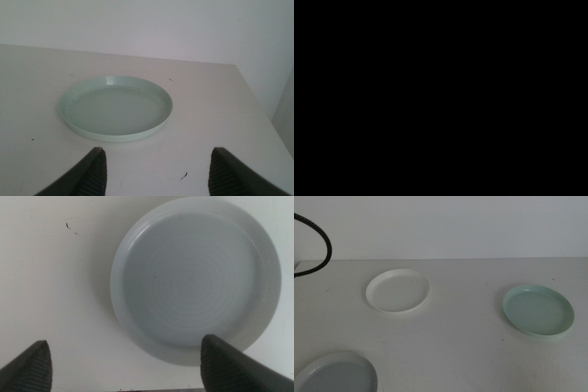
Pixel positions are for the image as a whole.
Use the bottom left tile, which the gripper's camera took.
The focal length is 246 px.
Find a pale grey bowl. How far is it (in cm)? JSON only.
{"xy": [196, 277], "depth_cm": 27.2}
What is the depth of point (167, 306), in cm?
27.4
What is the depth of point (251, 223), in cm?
26.0
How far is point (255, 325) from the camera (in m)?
0.27
